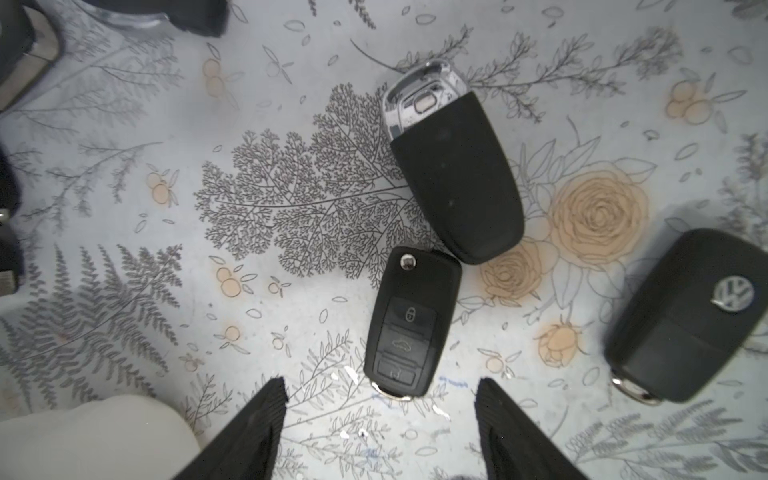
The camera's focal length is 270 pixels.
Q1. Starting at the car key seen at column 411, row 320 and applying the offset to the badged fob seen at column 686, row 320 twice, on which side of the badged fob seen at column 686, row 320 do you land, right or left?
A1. Right.

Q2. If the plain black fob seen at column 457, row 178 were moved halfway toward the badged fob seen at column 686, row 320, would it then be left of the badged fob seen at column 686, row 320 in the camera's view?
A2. Yes.

